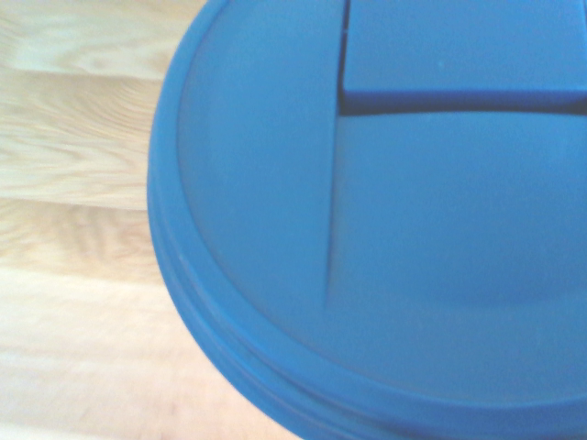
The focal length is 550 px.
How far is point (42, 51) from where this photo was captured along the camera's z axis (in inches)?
14.73

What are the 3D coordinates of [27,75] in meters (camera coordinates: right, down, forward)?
(-0.177, -0.092, 0.371)

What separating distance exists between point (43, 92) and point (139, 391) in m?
0.203

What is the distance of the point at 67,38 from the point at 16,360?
8.23 inches

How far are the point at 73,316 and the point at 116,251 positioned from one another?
0.143 ft

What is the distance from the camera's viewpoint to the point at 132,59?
0.367m

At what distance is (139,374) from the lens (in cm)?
31.1

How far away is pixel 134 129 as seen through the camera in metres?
0.353

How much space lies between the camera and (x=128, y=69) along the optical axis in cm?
36.5

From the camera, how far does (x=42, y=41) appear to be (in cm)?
37.6

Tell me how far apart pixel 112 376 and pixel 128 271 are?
0.194 feet

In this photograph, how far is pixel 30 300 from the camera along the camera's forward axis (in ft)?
1.079

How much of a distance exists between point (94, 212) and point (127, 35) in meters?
0.122

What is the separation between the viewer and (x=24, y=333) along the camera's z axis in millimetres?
322

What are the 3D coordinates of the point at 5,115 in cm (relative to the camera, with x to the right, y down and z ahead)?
(-18.8, -6.4, 36.5)

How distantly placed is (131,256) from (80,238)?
34mm

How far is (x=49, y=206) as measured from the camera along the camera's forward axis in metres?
0.344

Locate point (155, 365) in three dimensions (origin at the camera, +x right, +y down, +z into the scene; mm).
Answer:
(-78, 84, 313)
